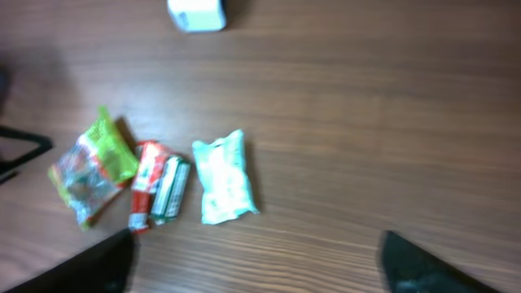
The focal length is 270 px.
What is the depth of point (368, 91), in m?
0.406
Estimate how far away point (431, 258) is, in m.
0.070
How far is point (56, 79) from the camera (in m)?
0.539
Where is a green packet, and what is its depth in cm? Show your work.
Location: (91, 172)
Edges: (64, 201), (120, 137)
Size in the image = √((120 − 64)² + (201 − 137)²) = 85 px
Physical size ≈ 14.5 cm
Distance = focal length × physical size / size in the image = 270 × 14.5 / 85 = 46.1 cm
